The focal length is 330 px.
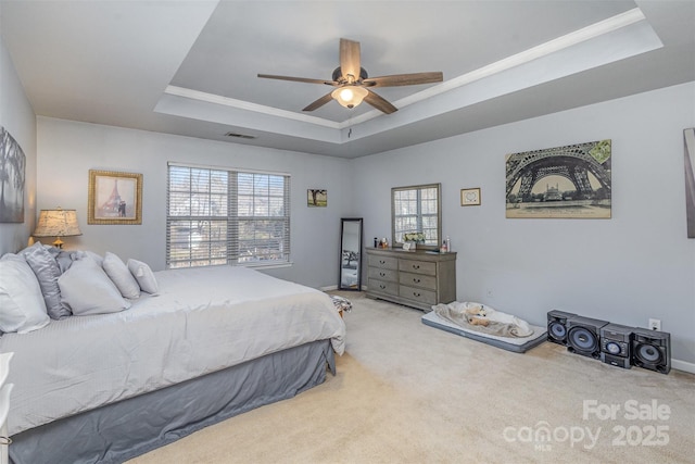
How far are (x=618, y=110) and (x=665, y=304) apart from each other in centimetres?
185

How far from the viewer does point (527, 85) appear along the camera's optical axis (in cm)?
291

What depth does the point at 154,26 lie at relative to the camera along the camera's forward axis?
2.01m

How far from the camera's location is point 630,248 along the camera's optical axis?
3.12 metres

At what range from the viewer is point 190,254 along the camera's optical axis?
4.65 meters

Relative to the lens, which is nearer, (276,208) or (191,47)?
(191,47)

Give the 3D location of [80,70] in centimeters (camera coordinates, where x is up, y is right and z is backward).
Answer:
(127, -208, -256)

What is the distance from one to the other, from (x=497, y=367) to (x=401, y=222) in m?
2.91

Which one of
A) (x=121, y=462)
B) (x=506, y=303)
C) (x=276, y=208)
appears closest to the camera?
(x=121, y=462)

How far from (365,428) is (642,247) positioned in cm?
303

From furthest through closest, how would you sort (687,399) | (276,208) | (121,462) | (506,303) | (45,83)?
(276,208), (506,303), (45,83), (687,399), (121,462)

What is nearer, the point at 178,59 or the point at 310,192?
the point at 178,59

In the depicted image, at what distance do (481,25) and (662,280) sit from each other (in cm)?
274

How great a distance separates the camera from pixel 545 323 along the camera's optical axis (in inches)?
146

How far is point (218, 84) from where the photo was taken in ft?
11.3

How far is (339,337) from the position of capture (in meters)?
2.60

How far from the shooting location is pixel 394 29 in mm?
2510

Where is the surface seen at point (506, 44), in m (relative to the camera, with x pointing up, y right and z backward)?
(1.56, 1.32, -2.71)

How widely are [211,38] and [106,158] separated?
2.41 meters

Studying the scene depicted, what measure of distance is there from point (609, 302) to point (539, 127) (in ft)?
6.52

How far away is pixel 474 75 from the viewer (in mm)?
3229

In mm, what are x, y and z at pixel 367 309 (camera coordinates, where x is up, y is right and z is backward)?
(-1099, 286, -4672)

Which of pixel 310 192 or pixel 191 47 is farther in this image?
pixel 310 192
